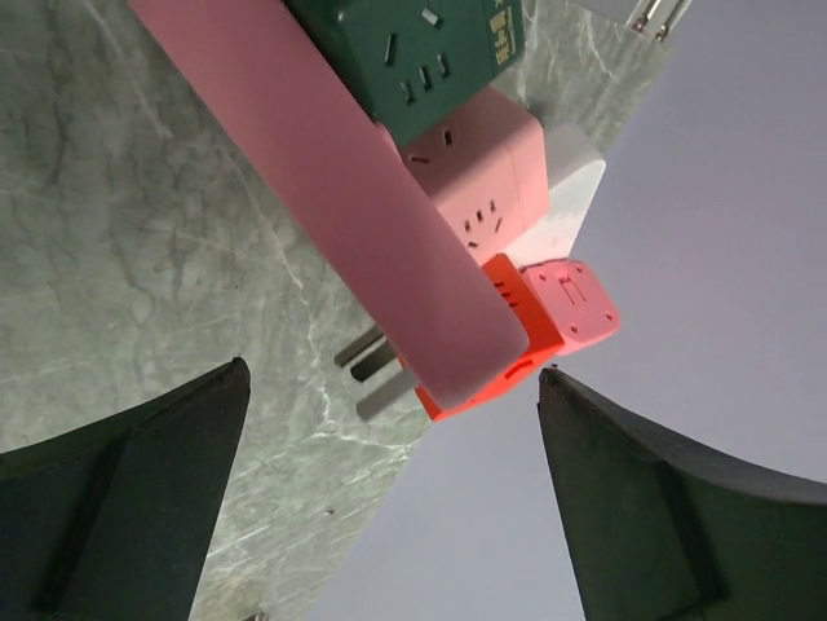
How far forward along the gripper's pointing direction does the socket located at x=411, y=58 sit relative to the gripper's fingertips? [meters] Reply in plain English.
The forward distance from the fingertips along the gripper's axis to the socket located at x=411, y=58 is 0.051m.
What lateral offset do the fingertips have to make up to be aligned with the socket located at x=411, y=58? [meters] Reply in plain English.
To be in line with the socket located at x=411, y=58, the fingertips should slide 0.005m right.
